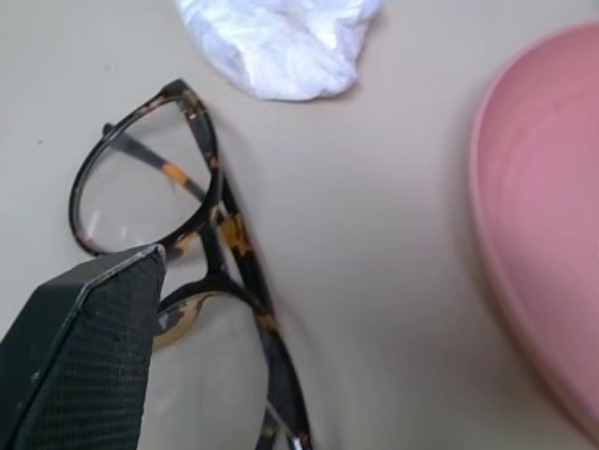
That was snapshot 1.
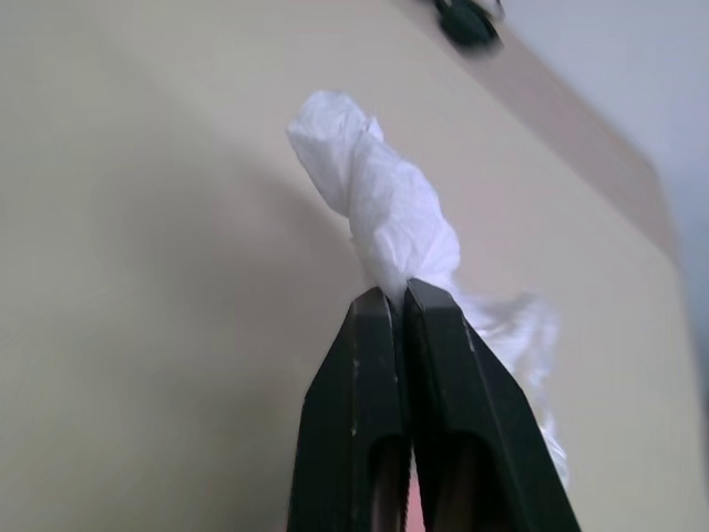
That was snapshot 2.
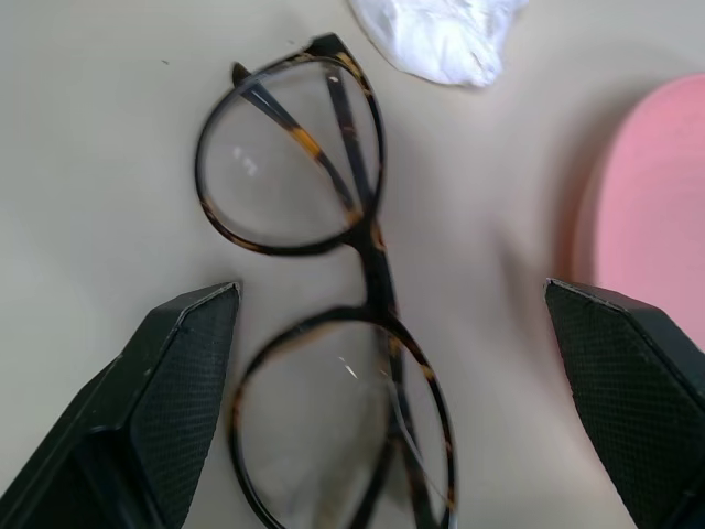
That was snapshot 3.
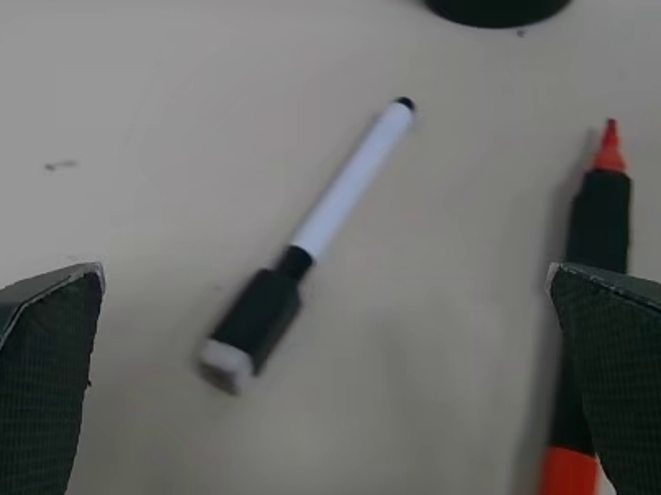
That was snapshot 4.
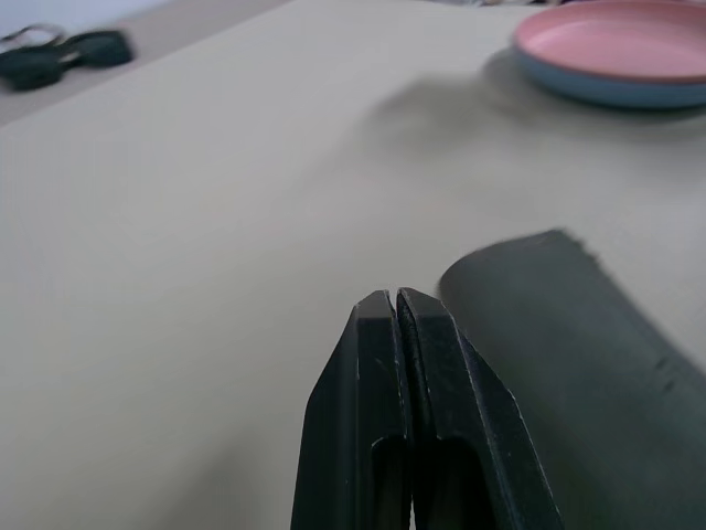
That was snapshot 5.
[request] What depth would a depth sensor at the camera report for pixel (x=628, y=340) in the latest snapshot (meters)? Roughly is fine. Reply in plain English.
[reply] From where the picture was taken, pixel (x=628, y=340) in the latest snapshot is about 0.17 m away.
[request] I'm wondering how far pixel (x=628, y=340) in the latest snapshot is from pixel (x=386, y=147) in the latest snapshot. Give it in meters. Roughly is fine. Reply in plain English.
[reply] A straight line from pixel (x=386, y=147) in the latest snapshot to pixel (x=628, y=340) in the latest snapshot would be 0.19 m long.
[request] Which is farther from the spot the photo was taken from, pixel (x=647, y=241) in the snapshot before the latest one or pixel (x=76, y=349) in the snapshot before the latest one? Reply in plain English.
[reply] Ranking pixel (x=647, y=241) in the snapshot before the latest one and pixel (x=76, y=349) in the snapshot before the latest one by depth, the farther comes out as pixel (x=647, y=241) in the snapshot before the latest one.
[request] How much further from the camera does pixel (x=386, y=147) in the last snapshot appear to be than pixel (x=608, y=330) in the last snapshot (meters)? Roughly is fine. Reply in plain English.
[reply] Compared with pixel (x=608, y=330) in the last snapshot, pixel (x=386, y=147) in the last snapshot is farther from the lens by 0.13 m.
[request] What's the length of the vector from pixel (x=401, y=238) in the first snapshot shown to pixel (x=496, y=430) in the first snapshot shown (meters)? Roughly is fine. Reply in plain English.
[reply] The 3D distance between pixel (x=401, y=238) in the first snapshot shown and pixel (x=496, y=430) in the first snapshot shown comes to 0.06 m.
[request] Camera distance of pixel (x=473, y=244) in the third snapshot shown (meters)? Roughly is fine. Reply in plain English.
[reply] Looking through the camera, pixel (x=473, y=244) in the third snapshot shown is about 0.13 m away.
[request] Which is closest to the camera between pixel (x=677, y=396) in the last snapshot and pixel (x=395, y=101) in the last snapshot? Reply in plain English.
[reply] Looking at pixel (x=677, y=396) in the last snapshot and pixel (x=395, y=101) in the last snapshot, the camera sits closer to pixel (x=677, y=396) in the last snapshot.
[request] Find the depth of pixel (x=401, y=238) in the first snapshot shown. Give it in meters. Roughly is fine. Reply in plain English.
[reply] Seen from the camera, pixel (x=401, y=238) in the first snapshot shown lies at a depth of 0.18 m.
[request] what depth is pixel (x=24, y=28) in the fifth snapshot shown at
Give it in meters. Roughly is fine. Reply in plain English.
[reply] The distance between the lens and pixel (x=24, y=28) in the fifth snapshot shown is 0.53 m.
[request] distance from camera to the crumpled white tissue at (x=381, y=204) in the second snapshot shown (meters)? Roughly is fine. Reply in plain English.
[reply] The crumpled white tissue at (x=381, y=204) in the second snapshot shown appears at a camera distance of 0.10 m.
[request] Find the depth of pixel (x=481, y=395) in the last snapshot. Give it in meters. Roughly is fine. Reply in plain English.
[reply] Seen from the camera, pixel (x=481, y=395) in the last snapshot lies at a depth of 0.06 m.
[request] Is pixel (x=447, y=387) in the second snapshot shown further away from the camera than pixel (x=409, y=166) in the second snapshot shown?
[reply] No
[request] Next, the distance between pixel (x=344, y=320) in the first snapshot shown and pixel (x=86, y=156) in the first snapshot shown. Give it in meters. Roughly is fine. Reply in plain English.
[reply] A straight line from pixel (x=344, y=320) in the first snapshot shown to pixel (x=86, y=156) in the first snapshot shown would be 0.09 m long.
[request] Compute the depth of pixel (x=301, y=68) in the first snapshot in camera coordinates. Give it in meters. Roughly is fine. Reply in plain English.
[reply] Pixel (x=301, y=68) in the first snapshot sits 0.21 m from the camera.
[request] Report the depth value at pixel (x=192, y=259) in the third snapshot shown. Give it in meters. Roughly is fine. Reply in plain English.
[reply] The depth at pixel (x=192, y=259) in the third snapshot shown is 0.10 m.
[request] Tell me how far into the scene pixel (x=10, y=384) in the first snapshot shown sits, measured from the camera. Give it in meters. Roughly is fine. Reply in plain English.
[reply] The distance from the camera to pixel (x=10, y=384) in the first snapshot shown is 0.06 m.
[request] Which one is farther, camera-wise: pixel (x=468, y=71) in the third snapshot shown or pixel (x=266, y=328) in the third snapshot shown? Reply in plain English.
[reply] Ranking pixel (x=468, y=71) in the third snapshot shown and pixel (x=266, y=328) in the third snapshot shown by depth, the farther comes out as pixel (x=468, y=71) in the third snapshot shown.
